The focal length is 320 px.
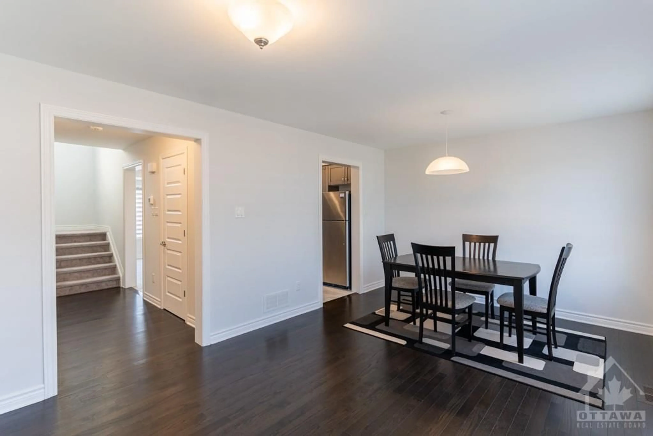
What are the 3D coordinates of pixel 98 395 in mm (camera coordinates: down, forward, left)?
(1293, 2328, 1668)

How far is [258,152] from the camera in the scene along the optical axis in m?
3.66

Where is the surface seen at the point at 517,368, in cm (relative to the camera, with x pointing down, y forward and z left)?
(126, 267, -160)

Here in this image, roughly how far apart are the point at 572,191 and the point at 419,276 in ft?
7.58

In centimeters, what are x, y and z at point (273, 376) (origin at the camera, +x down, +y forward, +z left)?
(129, 260, 43)

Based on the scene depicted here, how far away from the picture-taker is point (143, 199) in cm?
477

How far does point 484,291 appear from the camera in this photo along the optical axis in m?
3.57

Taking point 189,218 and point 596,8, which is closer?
point 596,8

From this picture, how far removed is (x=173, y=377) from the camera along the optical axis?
8.43ft

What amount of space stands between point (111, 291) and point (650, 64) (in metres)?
7.08

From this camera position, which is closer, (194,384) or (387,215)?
(194,384)

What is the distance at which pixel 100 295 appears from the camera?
5023 millimetres

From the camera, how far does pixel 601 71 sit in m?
2.44

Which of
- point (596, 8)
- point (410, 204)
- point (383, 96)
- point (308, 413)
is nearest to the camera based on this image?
point (596, 8)

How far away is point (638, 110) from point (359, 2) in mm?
3699

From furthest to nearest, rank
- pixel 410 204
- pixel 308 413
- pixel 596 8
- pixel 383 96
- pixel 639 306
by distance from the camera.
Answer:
pixel 410 204 → pixel 639 306 → pixel 383 96 → pixel 308 413 → pixel 596 8

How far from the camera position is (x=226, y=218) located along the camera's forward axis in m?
3.35

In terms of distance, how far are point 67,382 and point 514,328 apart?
431 centimetres

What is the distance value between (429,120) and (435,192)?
156 cm

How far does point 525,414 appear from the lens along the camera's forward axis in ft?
6.86

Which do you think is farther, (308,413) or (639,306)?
(639,306)

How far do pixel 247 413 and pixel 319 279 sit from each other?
238cm

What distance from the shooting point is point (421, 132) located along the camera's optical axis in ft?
14.2
